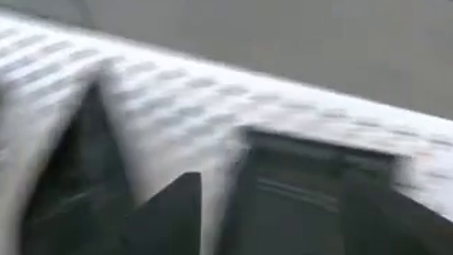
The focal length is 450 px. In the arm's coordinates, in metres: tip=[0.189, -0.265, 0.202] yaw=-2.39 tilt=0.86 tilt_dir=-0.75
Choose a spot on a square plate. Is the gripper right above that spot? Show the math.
Square plate: at (303, 228)
Going straight down, the gripper lands at: (274, 247)
Error right in the image ~ 0.012 m
Error up in the image ~ 0.007 m
Image right, in the arm's axes = (cos(yaw), sin(yaw)) = (cos(-2.39), sin(-2.39)) = (-0.731, -0.683)
Image up, in the arm's axes = (-sin(yaw), cos(yaw)) = (0.683, -0.731)
Move = error right * image right + error up * image up = 0.012 * (-0.731, -0.683) + 0.007 * (0.683, -0.731) = (-0.004, -0.013) m
Goal = tip + move = (0.189, -0.265) + (-0.004, -0.013) = (0.185, -0.278) m
Length of the move = sqrt((-0.004)**2 + (-0.013)**2) = 0.014 m
Lined up (within 0.02 m)? 0.014 < 0.02, so yes
